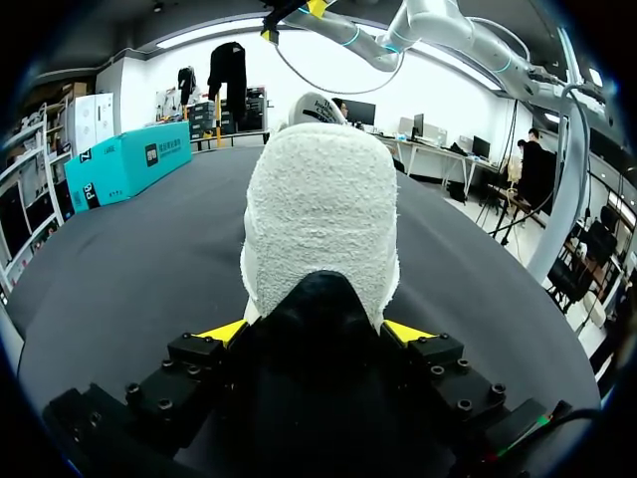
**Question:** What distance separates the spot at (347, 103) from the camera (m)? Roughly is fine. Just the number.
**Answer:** 2.56

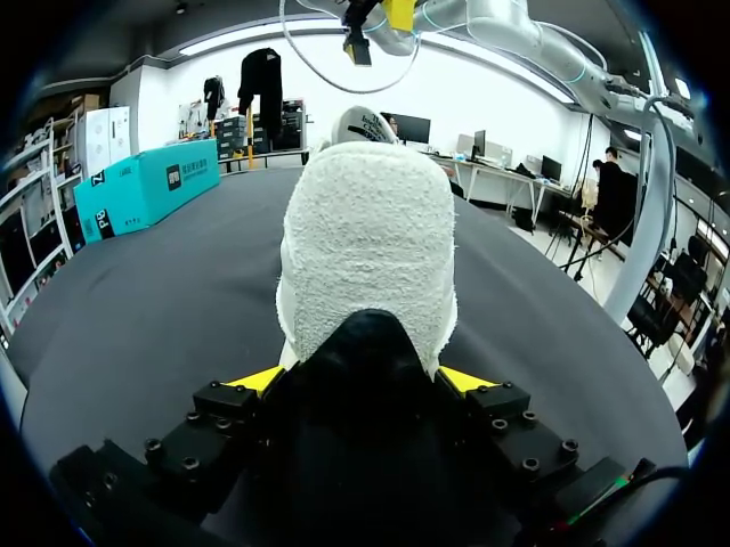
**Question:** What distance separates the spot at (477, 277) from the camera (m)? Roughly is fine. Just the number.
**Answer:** 0.23

